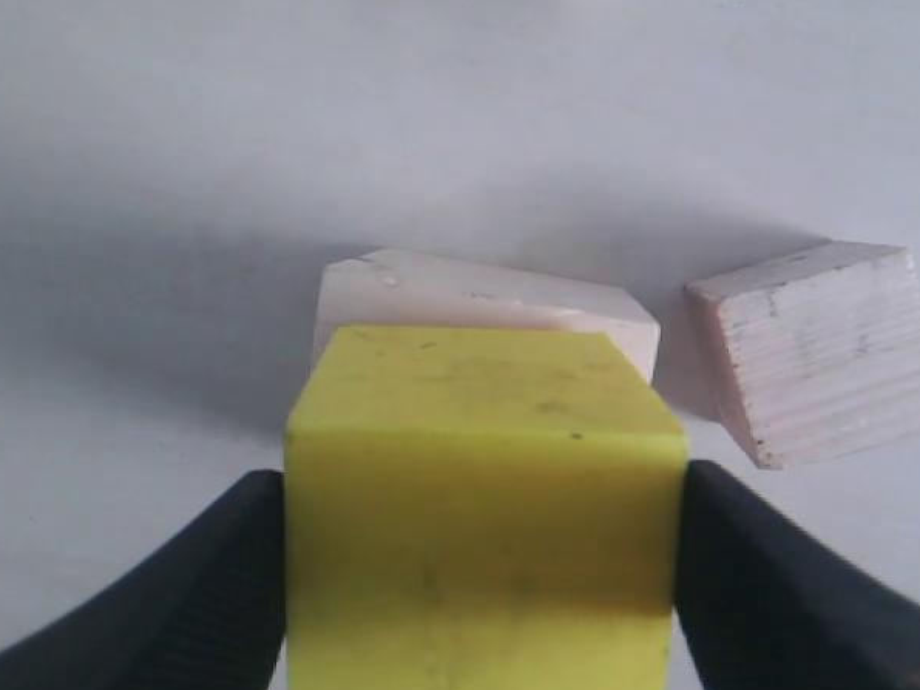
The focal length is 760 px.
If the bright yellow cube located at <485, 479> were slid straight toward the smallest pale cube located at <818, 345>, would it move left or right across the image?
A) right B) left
A)
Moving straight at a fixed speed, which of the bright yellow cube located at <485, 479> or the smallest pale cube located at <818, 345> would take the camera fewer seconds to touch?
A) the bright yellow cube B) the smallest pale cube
A)
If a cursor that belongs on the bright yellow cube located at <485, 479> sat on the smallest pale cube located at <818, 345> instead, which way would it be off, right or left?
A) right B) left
A)
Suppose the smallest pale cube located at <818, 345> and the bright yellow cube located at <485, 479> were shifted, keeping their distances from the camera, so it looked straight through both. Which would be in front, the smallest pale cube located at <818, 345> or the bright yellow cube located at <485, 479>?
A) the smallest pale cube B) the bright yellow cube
B)
